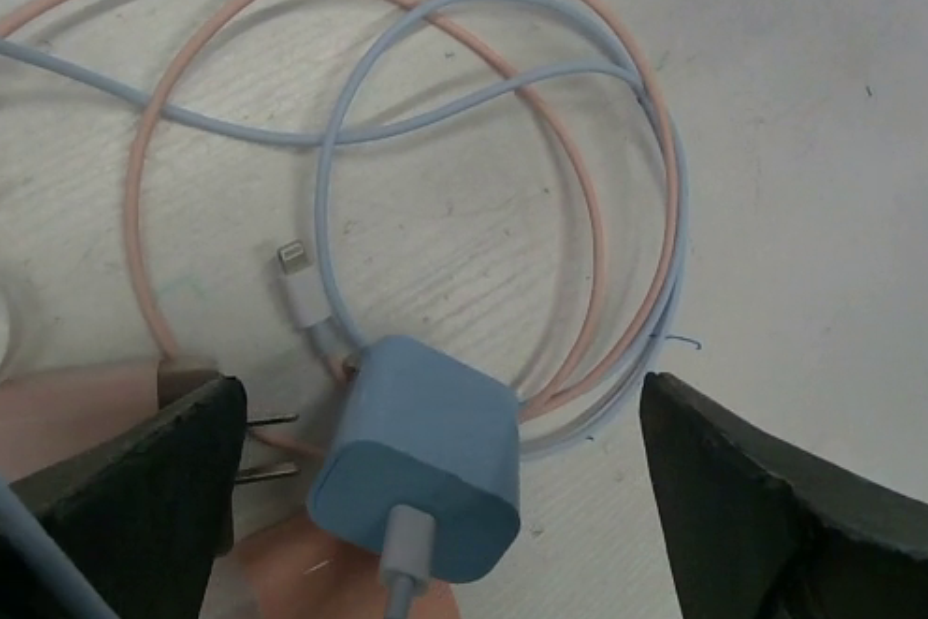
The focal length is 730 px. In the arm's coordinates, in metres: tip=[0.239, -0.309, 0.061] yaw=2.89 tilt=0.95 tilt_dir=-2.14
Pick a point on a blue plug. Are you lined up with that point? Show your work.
Blue plug: pixel (421, 470)
Where the gripper would land if lowered straight down: (423, 379)
Offset right in the picture ≈ -0.006 m
Offset up in the picture ≈ -0.015 m
Picture right, in the arm's axes = (cos(yaw), sin(yaw)) = (cos(2.89), sin(2.89)) = (-0.969, 0.249)
Picture up, in the arm's axes = (-sin(yaw), cos(yaw)) = (-0.249, -0.969)
Move = offset right × picture right + offset up × picture up = -0.006 × (-0.969, 0.249) + (-0.015) × (-0.249, -0.969) = (0.010, 0.013) m
Goal = tip + move = (0.239, -0.309) + (0.010, 0.013) = (0.249, -0.296) m
Length of the move = √(0.010² + 0.013²) = 0.016 m
Lined up (within 0.02 m)? 0.016 < 0.02, so yes
